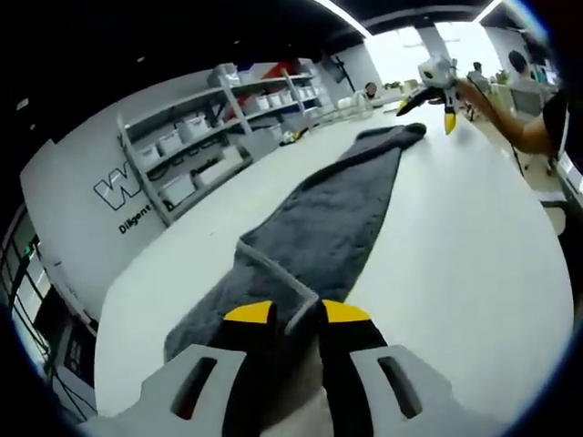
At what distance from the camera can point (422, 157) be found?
29.3 cm

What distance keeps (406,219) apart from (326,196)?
5.41 inches

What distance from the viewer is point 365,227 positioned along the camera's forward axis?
20.2 cm

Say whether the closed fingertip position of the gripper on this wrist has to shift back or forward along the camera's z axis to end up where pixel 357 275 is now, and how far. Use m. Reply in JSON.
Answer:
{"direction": "forward", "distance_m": 0.036}

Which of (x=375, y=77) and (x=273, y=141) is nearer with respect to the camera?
(x=273, y=141)

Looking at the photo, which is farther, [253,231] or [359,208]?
[253,231]

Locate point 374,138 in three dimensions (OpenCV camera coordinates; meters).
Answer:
(0.229, -0.228, 0.494)

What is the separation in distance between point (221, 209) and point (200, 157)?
7.946 feet

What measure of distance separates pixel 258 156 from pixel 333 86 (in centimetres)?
417.3

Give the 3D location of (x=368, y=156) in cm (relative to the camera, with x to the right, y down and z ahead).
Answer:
(14.5, -12.2, 35.2)

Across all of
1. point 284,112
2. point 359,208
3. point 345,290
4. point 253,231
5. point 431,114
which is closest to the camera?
point 345,290

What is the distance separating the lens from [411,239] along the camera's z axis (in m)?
0.164

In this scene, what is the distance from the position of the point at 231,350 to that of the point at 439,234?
0.629 ft

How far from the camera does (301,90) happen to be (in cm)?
337.5

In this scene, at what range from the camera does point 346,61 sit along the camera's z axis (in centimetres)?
418.4

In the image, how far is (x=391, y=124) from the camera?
24.58 inches

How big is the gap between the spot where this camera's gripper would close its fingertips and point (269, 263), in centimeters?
8.6

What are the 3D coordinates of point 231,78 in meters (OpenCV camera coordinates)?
(-0.948, -2.068, 2.222)

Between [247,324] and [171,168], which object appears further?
[171,168]

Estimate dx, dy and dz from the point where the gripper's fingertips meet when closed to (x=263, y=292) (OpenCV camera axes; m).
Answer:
(-0.029, 0.025, 0.057)

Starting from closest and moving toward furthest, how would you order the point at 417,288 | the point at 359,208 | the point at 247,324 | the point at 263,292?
1. the point at 247,324
2. the point at 417,288
3. the point at 263,292
4. the point at 359,208

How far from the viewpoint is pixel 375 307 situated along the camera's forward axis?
5.02 inches

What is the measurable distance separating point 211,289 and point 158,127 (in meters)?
2.836

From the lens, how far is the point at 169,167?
2.160 meters

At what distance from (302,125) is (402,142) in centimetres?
307.5

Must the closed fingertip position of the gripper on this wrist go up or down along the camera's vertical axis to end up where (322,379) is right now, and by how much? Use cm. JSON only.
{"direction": "down", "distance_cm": 5.7}

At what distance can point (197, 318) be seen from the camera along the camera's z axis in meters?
0.188
